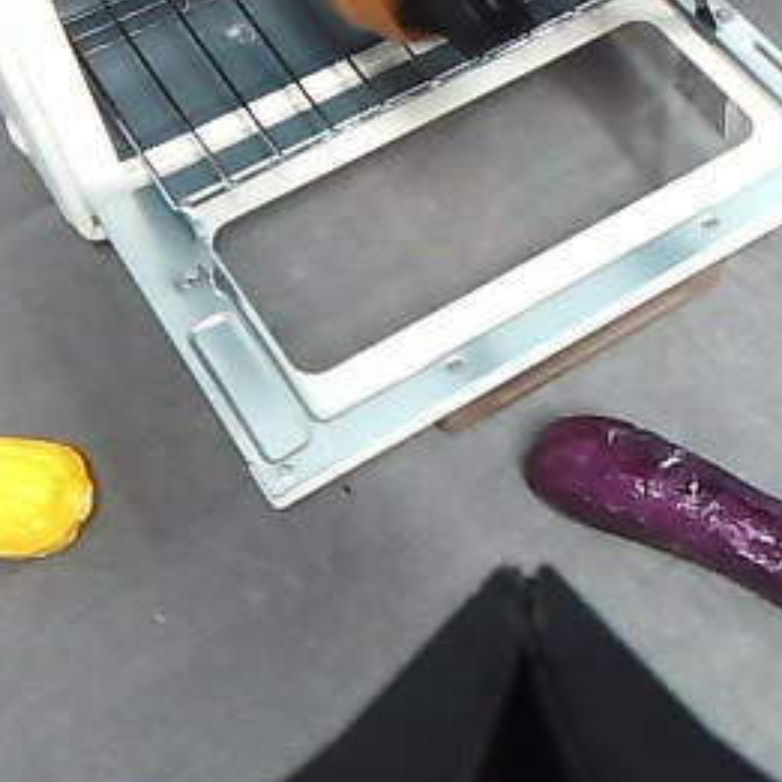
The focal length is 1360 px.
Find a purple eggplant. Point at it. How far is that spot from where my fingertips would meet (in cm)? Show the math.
Where the fingertips would meet: pixel (533, 664), depth ≈ 12.3 cm
Purple eggplant: pixel (609, 471), depth ≈ 50.0 cm
Ahead = object depth - fingertip depth = 50.0 - 12.3 = 37.7 cm
Right of the fingertips ≈ 3.1 cm
Down from the fingertips ≈ 2.0 cm
Straight-line distance = √(ahead² + right² + down²) = √(37.7² + 3.1² + 2.0²) = 37.9 cm
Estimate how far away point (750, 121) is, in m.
0.58
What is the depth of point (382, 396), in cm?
50.5
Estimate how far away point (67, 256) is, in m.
0.60
